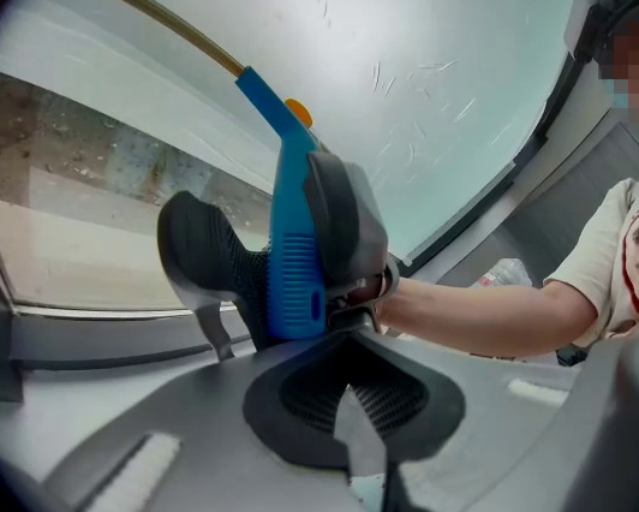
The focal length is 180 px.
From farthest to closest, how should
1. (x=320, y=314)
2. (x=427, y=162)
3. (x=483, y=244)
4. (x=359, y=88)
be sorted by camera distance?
(x=483, y=244), (x=427, y=162), (x=359, y=88), (x=320, y=314)

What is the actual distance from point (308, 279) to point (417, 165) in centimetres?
37.4

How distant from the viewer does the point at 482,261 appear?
1.60m

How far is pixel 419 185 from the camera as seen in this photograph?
0.42 m

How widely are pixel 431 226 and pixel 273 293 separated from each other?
3.697ft

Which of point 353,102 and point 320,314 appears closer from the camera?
point 320,314

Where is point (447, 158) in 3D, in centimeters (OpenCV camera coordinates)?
(32.7, -25.3, 35.9)

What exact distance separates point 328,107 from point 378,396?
0.24 meters

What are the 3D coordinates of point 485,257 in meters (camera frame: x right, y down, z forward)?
(1.897, 0.055, 1.579)

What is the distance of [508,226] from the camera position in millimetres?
2190

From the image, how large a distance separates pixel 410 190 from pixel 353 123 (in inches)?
11.75

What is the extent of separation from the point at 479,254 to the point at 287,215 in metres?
2.40

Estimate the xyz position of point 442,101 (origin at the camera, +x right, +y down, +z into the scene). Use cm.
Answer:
(19.5, -25.4, 19.4)

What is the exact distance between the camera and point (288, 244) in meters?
0.10

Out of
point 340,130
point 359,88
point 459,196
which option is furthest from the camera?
point 459,196

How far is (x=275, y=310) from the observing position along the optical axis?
0.10m

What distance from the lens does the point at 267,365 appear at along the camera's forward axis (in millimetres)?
56

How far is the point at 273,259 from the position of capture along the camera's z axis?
98 mm

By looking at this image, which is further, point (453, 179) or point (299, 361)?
point (453, 179)

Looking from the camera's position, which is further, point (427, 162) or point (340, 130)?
point (427, 162)

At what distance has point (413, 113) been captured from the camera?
0.20 m

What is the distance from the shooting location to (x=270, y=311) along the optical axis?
10.1 centimetres

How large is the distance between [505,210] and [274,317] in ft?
8.77
